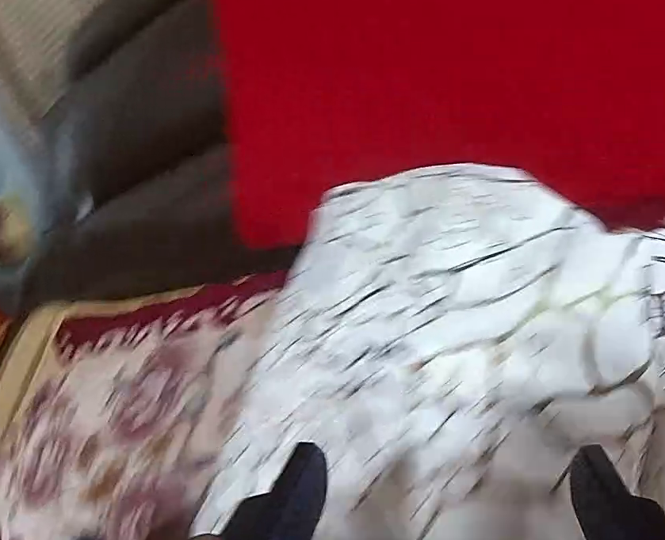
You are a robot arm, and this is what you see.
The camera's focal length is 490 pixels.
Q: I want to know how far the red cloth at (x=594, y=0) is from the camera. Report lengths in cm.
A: 32.7cm
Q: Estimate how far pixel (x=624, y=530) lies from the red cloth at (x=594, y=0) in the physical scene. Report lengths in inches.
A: 16.5in
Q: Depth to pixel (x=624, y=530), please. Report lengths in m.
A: 0.067m
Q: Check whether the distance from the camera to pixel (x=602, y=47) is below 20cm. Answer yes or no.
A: no
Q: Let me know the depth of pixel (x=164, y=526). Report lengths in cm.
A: 29.3cm
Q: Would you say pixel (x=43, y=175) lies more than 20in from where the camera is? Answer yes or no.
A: yes
